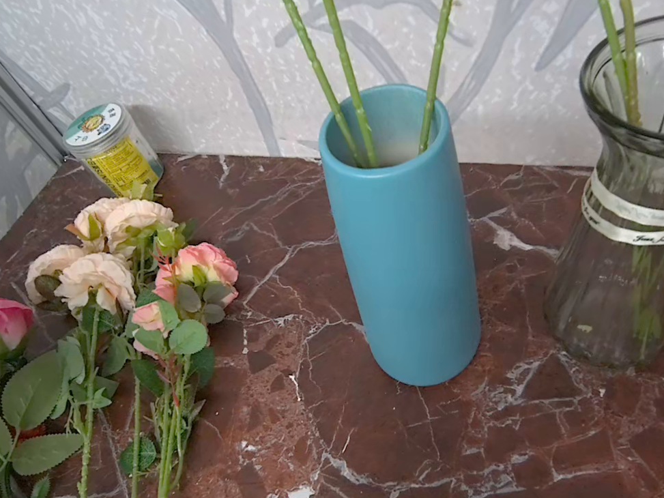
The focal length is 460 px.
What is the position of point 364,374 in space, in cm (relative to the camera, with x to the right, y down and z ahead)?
(3.0, 10.7, 40.8)

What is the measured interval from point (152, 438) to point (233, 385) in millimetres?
84

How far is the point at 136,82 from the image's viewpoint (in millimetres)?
670

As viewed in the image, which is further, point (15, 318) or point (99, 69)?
point (99, 69)

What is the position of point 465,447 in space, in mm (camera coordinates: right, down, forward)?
(106, 148, 342)

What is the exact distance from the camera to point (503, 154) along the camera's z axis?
0.534 metres

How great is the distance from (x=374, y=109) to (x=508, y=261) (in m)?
0.232

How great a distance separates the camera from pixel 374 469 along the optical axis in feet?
1.159

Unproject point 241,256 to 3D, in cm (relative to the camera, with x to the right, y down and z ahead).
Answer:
(-10.2, 1.1, 54.5)

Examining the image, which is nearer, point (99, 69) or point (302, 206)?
point (302, 206)

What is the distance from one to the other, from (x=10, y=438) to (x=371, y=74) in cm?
48.2

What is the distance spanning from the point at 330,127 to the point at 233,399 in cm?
27.2

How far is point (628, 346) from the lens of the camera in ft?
1.032

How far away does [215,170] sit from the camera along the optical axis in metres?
0.658

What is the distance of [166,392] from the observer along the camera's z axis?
432 mm

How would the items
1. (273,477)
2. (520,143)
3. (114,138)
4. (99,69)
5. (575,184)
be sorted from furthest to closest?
(99,69) → (114,138) → (520,143) → (575,184) → (273,477)

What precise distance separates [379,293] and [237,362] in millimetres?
214

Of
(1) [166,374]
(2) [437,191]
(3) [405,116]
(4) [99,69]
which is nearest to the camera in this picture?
(2) [437,191]

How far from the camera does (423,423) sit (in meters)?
0.364

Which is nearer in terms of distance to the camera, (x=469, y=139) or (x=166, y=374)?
(x=166, y=374)

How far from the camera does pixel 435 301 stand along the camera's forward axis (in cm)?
29.9

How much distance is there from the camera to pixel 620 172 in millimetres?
241

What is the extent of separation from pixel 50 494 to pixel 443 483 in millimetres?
356
